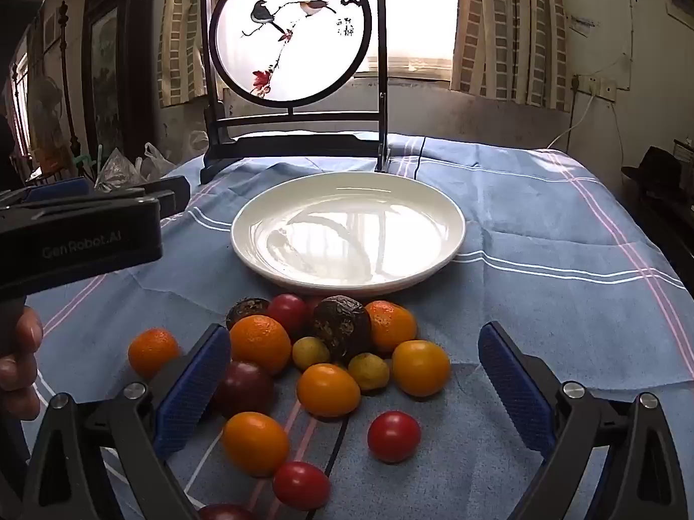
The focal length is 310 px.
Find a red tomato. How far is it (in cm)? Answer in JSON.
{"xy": [302, 485], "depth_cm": 11.6}
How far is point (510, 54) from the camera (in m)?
0.777
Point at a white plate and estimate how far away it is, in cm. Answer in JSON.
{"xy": [355, 233], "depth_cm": 36.0}
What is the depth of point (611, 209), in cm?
37.8
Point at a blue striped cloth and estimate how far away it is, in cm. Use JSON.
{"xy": [553, 262], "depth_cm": 30.2}
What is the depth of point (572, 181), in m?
0.483
